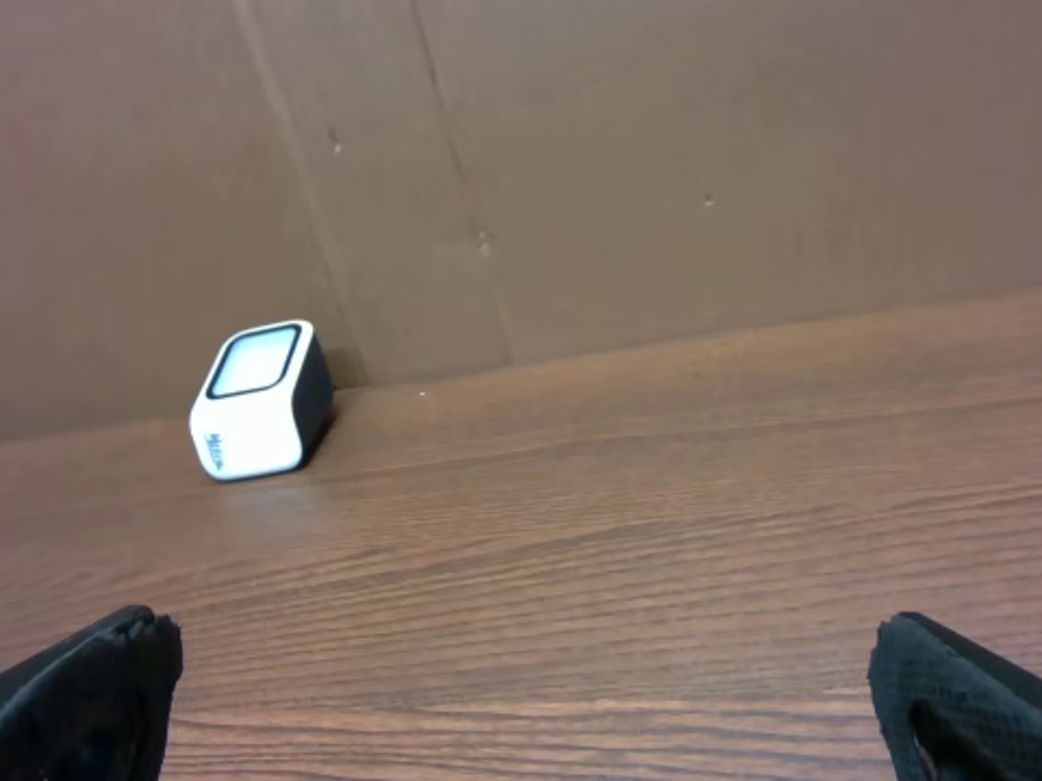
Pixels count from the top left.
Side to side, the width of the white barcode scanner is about 119 mm.
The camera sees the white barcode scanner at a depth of 549 mm.
